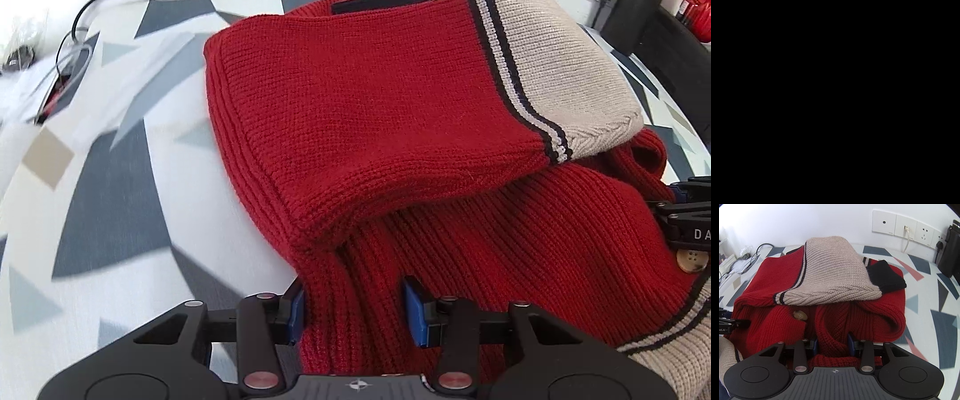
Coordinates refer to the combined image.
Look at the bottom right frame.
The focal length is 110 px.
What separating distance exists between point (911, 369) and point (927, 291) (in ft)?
0.942

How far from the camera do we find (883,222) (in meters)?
0.286

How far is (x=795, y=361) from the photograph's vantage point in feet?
0.209

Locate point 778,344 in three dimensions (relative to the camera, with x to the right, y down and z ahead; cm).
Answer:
(-4.5, 2.9, 8.2)

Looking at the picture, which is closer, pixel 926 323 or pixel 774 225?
pixel 926 323

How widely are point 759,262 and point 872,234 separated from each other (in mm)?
510

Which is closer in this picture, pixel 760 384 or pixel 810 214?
pixel 760 384

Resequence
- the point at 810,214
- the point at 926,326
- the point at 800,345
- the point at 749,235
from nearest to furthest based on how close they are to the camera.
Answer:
the point at 800,345
the point at 926,326
the point at 810,214
the point at 749,235

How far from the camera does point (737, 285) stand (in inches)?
13.56

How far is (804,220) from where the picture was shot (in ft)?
1.092

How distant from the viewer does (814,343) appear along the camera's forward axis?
98 millimetres

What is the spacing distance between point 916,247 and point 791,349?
51.2 cm

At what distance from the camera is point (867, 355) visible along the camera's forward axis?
0.232 ft

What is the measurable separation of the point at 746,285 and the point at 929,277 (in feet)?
2.086

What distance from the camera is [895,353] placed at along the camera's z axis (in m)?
0.075

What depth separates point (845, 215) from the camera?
297mm

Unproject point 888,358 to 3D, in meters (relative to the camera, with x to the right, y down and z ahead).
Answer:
(0.037, 0.034, 0.067)
